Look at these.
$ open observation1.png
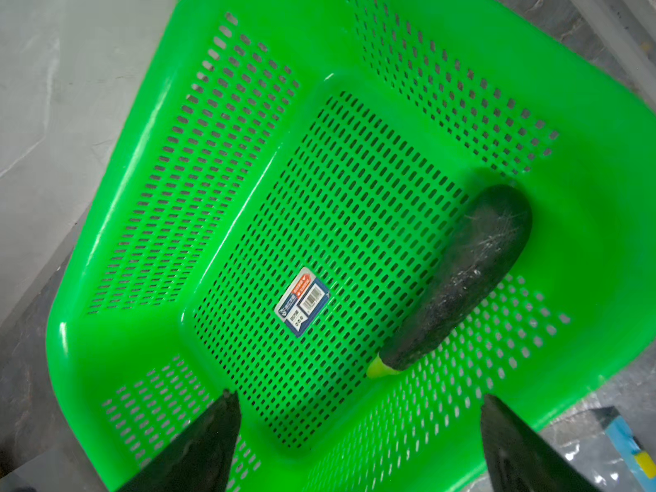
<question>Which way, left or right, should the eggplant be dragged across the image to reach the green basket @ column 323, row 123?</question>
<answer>Left</answer>
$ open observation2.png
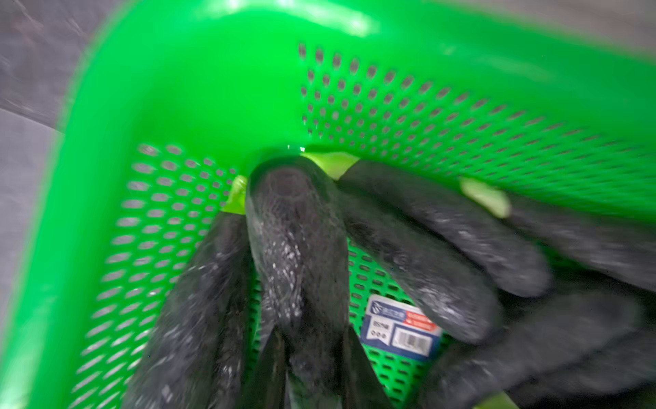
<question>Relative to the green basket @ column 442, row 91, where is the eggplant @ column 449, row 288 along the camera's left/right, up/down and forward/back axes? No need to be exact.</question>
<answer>Right 1 in, down 3 in, forward 1 in</answer>
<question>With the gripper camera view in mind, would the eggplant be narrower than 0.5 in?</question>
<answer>No</answer>
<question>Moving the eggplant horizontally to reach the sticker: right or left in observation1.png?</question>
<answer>Left</answer>
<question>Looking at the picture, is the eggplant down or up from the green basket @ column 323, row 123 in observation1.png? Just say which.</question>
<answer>Down</answer>
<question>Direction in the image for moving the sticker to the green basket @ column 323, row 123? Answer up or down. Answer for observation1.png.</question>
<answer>Up</answer>
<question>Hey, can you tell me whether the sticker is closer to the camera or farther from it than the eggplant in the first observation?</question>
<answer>Farther</answer>
